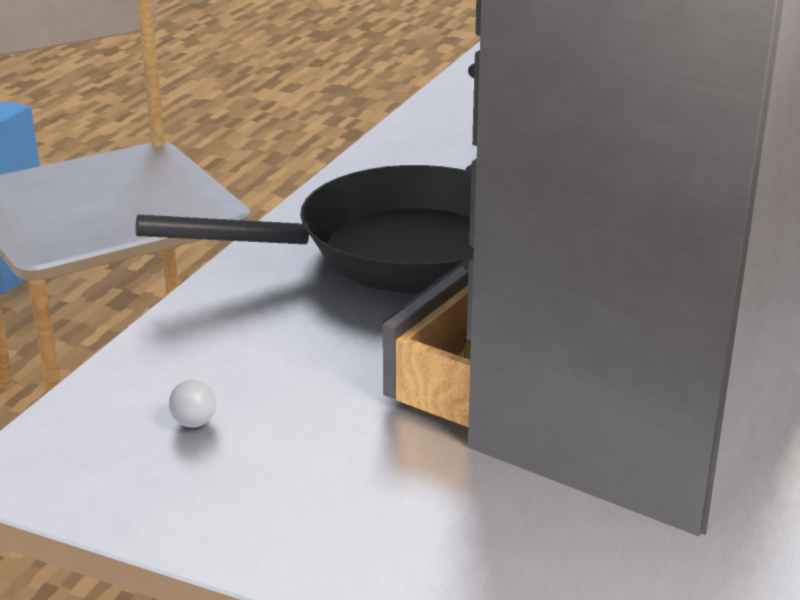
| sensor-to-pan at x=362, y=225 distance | 1.42 meters. |
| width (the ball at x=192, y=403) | 0.04 meters. |
